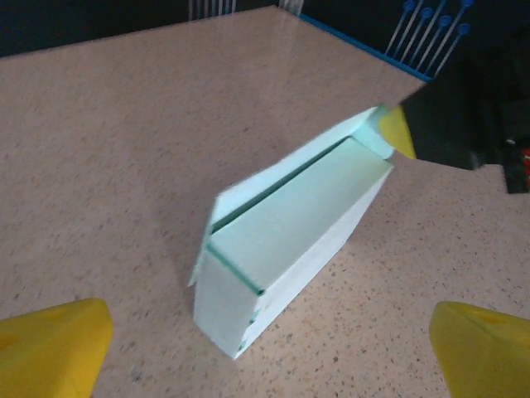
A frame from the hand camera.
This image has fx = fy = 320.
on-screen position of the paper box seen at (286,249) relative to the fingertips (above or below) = above
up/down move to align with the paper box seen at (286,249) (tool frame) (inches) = down: 1
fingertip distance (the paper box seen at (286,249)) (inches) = 3
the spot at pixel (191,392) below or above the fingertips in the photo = below
